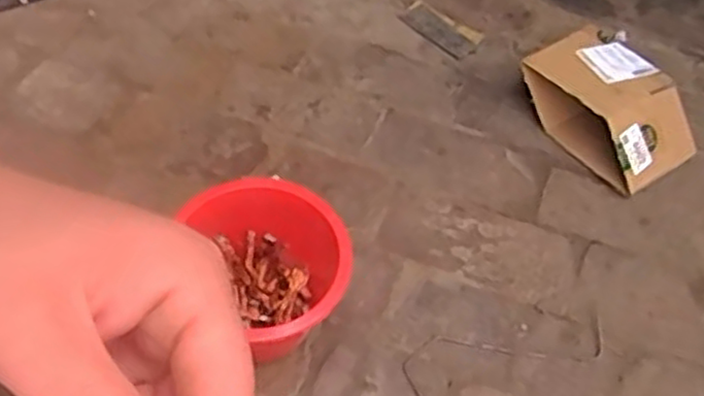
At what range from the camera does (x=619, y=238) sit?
88.5 centimetres

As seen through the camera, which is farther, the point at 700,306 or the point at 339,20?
the point at 339,20

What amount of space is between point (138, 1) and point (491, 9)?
0.573 metres

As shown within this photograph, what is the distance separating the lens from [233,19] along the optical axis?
111.7 centimetres

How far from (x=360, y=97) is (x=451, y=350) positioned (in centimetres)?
41.3

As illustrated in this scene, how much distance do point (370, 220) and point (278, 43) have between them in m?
0.354

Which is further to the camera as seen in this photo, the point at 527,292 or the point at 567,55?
the point at 567,55

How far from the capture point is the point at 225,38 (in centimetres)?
108.3

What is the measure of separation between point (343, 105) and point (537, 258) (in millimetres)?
348

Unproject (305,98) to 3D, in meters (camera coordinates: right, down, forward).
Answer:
(-0.067, -0.143, 1.024)

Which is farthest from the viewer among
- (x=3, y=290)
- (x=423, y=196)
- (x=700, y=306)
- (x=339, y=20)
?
(x=339, y=20)

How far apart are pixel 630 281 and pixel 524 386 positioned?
196 millimetres

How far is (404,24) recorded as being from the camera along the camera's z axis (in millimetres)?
1150

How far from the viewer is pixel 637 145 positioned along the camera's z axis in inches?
36.19

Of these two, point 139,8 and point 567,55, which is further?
point 139,8

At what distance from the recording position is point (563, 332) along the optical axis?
0.801 m

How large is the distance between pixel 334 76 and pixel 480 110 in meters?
0.219

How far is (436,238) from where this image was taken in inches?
34.49

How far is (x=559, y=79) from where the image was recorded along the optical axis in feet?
3.116

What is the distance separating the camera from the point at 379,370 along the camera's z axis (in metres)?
0.757

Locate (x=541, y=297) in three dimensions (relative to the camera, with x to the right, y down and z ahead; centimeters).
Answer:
(22.1, 11.6, 82.9)

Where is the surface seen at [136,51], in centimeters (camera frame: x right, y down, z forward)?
(-32.0, -21.8, 105.1)

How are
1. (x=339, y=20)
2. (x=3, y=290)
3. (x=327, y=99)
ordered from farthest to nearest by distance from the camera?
(x=339, y=20) → (x=327, y=99) → (x=3, y=290)
